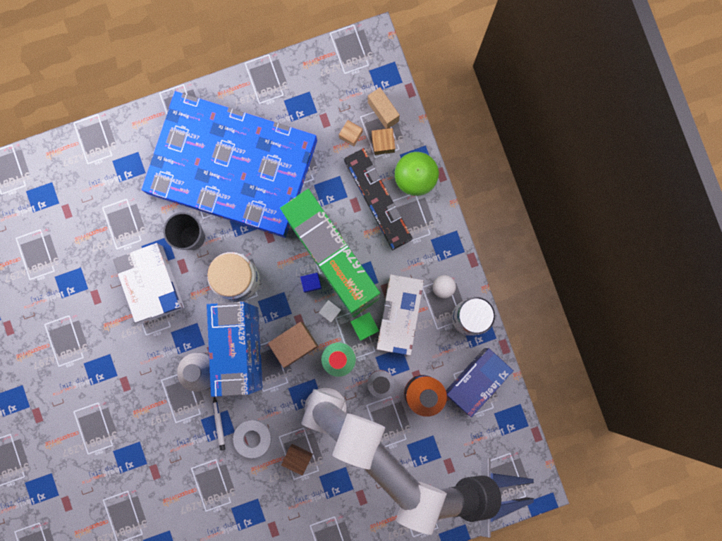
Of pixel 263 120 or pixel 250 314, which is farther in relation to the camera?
pixel 263 120

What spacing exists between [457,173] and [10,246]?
1189 millimetres

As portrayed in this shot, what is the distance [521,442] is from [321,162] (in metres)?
0.642

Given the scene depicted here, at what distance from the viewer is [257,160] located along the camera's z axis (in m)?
1.881

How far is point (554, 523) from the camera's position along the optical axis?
2592mm

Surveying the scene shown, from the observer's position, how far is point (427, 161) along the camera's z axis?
1.864 m

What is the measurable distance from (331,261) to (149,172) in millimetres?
445

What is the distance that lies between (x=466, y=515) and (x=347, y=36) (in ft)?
3.032

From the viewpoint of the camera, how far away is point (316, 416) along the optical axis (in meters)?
1.696

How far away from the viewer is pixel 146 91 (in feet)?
8.796

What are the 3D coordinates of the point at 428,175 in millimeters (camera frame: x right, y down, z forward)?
(122, -172, 1859)

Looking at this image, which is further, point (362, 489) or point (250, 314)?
point (362, 489)

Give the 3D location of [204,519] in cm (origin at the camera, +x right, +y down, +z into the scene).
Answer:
(-28.7, 45.8, 188.4)

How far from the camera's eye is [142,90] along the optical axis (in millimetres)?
2681

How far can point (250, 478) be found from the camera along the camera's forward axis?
188.9cm

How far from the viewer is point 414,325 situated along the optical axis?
1.837 meters
